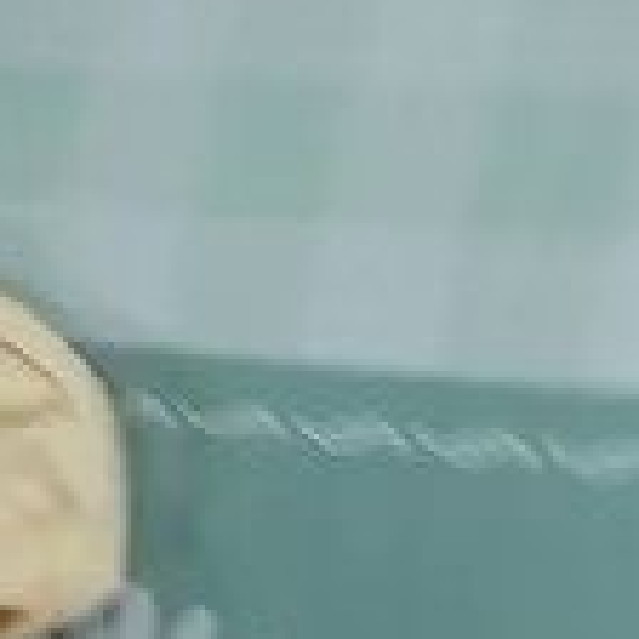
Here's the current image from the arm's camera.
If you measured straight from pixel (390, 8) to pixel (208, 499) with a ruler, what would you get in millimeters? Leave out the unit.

148

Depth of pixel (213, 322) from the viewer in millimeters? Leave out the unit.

387

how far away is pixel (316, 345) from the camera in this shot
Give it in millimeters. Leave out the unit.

376

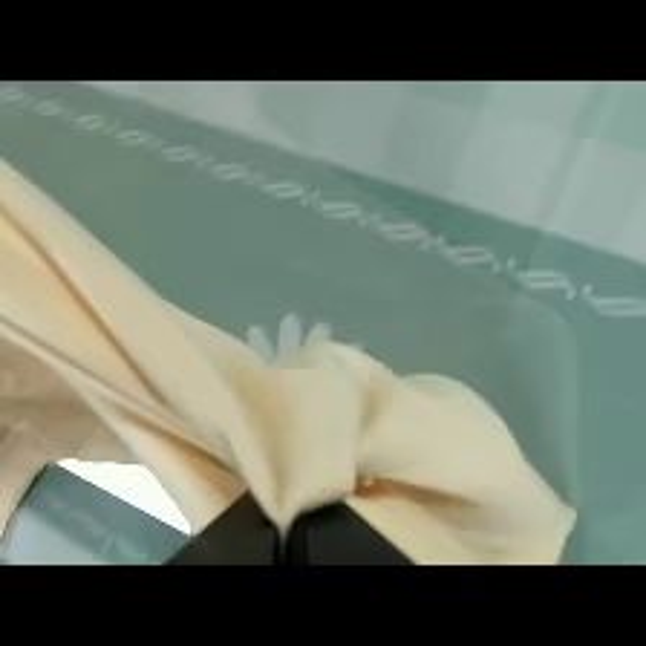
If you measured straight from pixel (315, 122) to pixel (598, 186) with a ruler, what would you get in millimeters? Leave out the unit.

143

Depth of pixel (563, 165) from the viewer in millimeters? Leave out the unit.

304

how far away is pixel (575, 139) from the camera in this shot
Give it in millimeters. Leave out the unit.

300

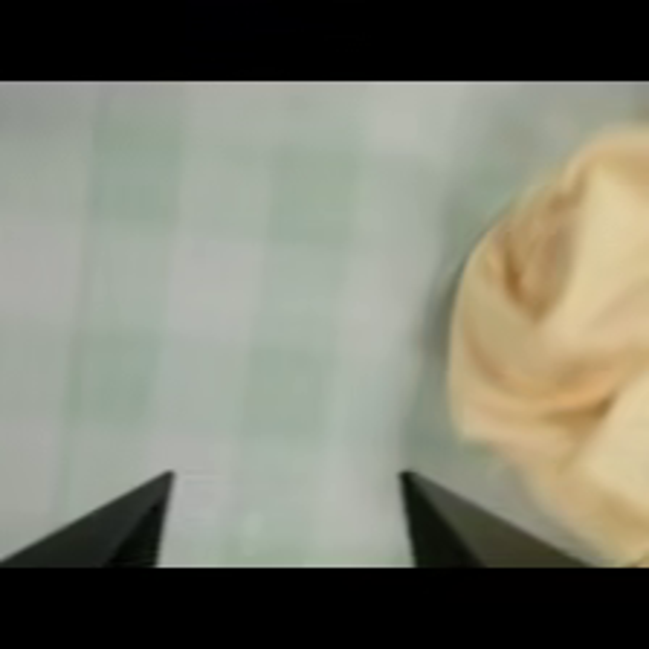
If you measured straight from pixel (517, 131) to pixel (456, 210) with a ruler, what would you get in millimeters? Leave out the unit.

49

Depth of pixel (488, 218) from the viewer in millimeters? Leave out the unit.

320

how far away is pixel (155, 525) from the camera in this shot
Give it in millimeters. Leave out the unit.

177

